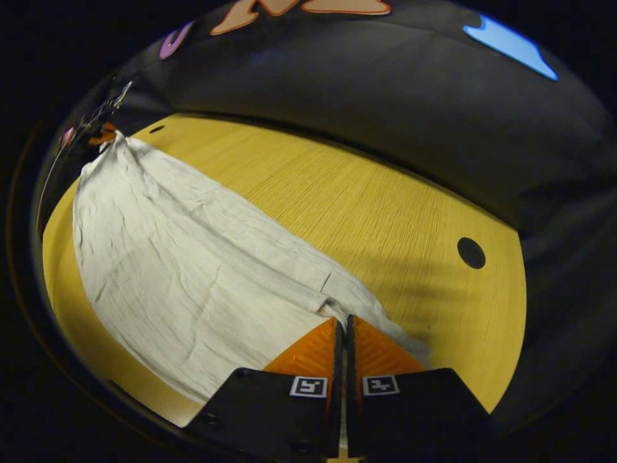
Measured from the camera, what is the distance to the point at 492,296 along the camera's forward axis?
0.17 m

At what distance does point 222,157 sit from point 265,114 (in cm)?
14.2

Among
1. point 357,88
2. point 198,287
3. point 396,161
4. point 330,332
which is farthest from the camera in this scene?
point 396,161

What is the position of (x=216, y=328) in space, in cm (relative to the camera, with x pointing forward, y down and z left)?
(14.9, 9.3, 8.5)

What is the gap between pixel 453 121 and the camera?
19.7 centimetres

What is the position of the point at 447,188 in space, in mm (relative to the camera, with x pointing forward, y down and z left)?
(297, -91, -241)

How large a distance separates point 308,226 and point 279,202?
0.06 meters

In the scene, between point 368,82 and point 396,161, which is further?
point 396,161

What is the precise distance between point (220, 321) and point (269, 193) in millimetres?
183

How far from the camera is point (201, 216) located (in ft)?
0.74

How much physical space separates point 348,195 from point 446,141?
0.595 ft

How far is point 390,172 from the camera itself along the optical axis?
31.4 centimetres

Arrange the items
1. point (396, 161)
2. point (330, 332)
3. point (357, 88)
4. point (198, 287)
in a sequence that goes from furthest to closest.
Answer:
point (396, 161), point (357, 88), point (198, 287), point (330, 332)

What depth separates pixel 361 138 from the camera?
0.999 feet

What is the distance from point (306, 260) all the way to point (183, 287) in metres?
0.13

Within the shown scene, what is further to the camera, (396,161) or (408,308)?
(396,161)

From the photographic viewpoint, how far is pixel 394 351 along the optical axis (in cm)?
8.9

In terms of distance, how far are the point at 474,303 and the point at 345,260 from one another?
173mm

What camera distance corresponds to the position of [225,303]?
0.538 feet

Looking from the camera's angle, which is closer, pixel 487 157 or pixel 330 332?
pixel 330 332

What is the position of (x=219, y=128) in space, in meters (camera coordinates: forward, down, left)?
(0.393, -0.269, 0.220)

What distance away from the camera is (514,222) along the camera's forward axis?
9.53 inches

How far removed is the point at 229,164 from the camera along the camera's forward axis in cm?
30.1
